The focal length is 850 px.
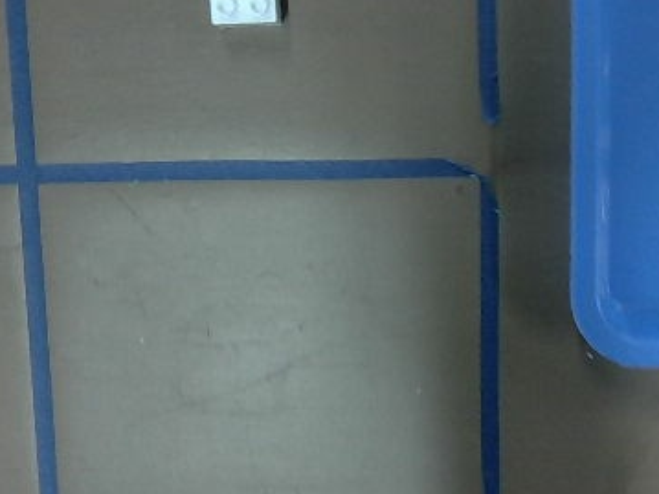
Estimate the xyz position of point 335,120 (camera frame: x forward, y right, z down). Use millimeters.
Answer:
(445, 3, -66)

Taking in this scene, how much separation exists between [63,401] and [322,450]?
0.466ft

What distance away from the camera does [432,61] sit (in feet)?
1.430

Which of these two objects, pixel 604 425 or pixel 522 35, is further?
pixel 604 425

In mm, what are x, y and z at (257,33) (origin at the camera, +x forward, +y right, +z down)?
(441, -37, -110)

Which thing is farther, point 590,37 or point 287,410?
point 287,410

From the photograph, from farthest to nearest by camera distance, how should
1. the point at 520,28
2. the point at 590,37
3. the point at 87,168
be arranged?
the point at 87,168, the point at 520,28, the point at 590,37

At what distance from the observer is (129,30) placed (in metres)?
0.446

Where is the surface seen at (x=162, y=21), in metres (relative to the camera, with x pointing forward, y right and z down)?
(0.444, -0.085, -0.116)

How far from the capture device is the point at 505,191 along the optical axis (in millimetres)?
444

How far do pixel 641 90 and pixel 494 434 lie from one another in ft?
0.664

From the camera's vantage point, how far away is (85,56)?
450 millimetres

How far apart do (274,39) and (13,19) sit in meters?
0.132

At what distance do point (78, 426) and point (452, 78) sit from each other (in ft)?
0.906

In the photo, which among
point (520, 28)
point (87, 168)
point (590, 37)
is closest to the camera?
point (590, 37)

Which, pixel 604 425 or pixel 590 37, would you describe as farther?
pixel 604 425

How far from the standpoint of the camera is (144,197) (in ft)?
1.512

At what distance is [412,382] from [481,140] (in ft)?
0.450

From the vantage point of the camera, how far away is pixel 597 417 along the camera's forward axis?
462mm

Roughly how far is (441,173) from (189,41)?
0.147 m

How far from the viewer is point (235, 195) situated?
0.457 m

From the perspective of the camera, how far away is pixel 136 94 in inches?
17.79

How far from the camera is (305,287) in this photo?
462mm
